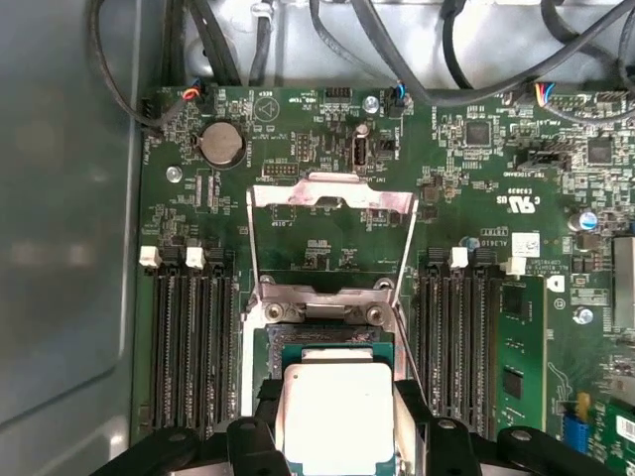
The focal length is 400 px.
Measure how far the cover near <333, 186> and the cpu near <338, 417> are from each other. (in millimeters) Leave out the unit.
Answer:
99
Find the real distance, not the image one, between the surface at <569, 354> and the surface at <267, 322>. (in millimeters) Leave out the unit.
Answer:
141
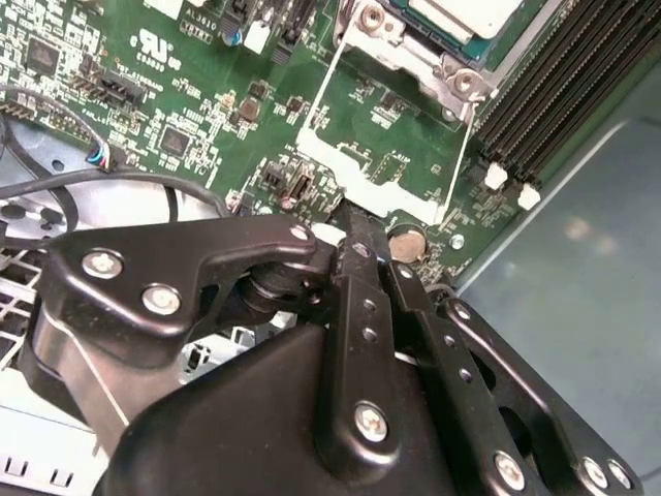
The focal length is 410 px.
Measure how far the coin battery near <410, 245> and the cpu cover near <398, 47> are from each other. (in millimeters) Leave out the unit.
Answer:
94
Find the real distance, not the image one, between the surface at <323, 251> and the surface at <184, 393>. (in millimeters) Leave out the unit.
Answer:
75
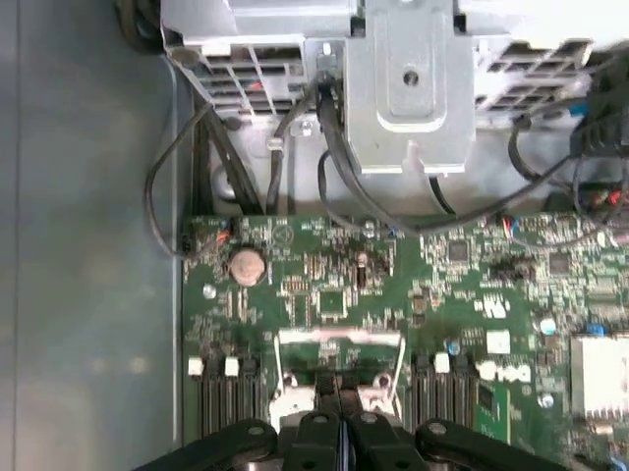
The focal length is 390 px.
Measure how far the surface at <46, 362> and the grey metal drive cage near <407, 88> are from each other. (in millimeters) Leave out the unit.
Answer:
156
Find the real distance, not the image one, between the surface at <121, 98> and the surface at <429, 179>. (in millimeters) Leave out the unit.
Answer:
169
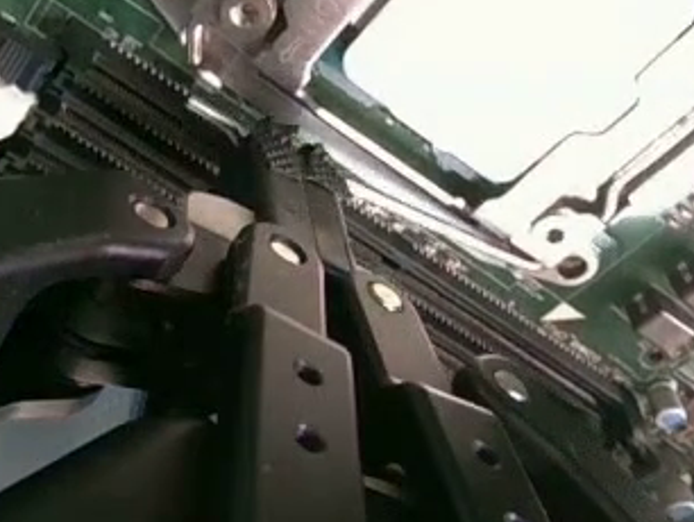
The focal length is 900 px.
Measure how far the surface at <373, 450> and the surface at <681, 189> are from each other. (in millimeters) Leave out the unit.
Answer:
94
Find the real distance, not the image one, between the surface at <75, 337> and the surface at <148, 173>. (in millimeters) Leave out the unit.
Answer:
64
